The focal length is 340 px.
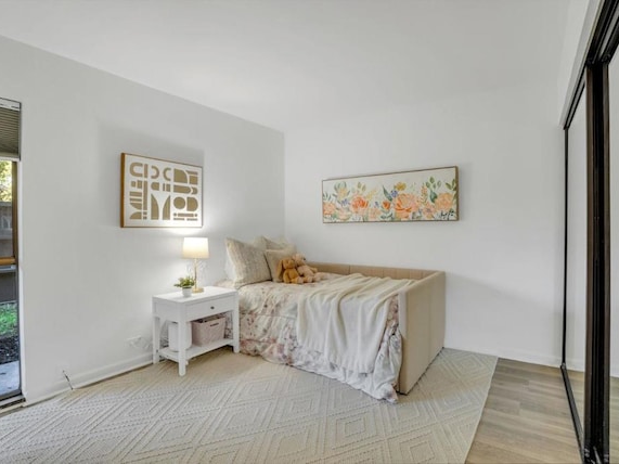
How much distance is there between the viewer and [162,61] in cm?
257

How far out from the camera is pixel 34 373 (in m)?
2.41

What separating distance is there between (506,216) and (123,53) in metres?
3.34

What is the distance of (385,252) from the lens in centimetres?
367

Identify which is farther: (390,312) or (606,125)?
(390,312)

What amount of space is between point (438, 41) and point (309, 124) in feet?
6.78

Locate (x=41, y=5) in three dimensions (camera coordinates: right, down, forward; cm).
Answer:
(-149, -126, 196)

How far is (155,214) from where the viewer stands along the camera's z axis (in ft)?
10.1

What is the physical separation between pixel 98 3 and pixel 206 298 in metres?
2.10

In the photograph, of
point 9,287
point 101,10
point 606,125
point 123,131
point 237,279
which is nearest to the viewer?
point 606,125

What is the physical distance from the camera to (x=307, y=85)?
301cm

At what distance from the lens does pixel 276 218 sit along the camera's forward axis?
4372mm

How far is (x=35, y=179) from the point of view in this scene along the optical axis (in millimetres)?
2407

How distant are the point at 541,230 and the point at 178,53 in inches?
126

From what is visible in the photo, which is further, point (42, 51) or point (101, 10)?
point (42, 51)

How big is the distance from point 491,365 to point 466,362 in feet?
0.64

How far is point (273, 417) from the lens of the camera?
6.98ft

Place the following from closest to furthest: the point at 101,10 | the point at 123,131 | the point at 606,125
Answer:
the point at 606,125
the point at 101,10
the point at 123,131

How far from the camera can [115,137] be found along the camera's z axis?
9.34 ft

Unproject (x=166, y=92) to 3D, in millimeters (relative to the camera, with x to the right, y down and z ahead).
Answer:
(-1313, -1284, 3181)

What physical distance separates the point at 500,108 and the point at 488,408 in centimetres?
249

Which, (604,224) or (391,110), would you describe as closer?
(604,224)

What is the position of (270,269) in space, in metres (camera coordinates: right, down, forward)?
(-0.41, 0.40, 3.65)
